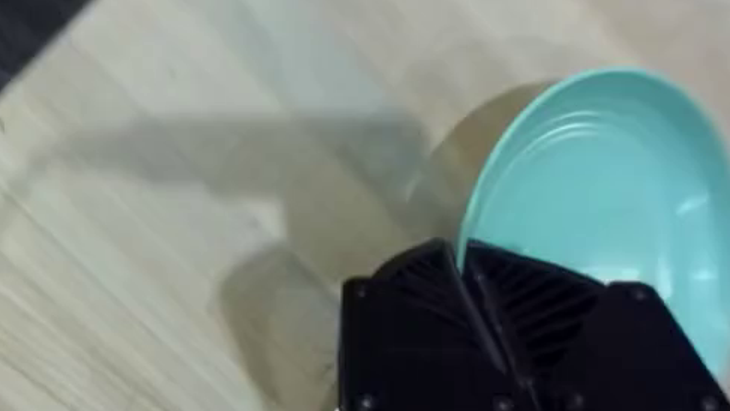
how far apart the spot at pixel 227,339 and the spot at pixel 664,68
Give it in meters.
0.257 metres

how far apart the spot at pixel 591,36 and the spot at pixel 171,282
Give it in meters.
0.239 metres

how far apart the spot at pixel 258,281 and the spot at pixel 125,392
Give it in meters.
0.079 metres

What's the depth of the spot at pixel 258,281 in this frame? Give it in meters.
0.254 metres

